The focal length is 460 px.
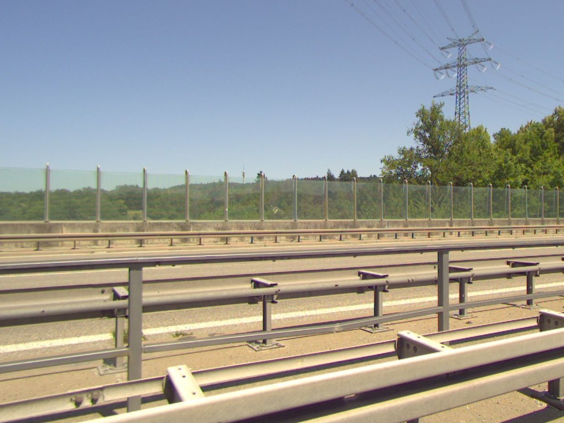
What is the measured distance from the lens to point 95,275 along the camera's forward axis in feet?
36.8

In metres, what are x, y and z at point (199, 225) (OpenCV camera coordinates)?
(-4.08, 0.67, 23.90)

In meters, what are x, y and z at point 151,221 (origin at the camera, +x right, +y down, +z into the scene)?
(-6.18, 0.45, 22.97)

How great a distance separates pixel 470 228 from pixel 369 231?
7.97 metres

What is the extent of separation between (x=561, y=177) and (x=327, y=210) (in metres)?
27.3

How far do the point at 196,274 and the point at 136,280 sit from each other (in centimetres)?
148

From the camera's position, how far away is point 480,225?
3080 centimetres

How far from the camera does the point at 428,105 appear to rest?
5823cm

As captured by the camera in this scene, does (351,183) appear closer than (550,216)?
Yes

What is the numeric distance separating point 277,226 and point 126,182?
795 centimetres

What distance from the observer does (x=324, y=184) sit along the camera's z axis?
27.0 meters

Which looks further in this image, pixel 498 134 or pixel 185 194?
pixel 498 134

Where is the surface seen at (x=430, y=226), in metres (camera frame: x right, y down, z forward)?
(9.57, 0.94, 28.87)

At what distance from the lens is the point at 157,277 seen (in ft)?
35.0

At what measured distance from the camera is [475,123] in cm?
6658

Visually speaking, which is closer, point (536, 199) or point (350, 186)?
point (350, 186)

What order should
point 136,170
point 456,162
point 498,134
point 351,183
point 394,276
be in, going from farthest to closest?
point 498,134
point 456,162
point 351,183
point 136,170
point 394,276

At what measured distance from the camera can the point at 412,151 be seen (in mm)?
58254

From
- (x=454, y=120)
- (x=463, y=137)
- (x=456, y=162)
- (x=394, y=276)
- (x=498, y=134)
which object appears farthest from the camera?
(x=498, y=134)

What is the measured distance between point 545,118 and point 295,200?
162ft

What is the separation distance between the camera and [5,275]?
1149cm

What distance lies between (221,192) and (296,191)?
4.25 m

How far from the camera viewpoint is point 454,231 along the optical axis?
31.2m
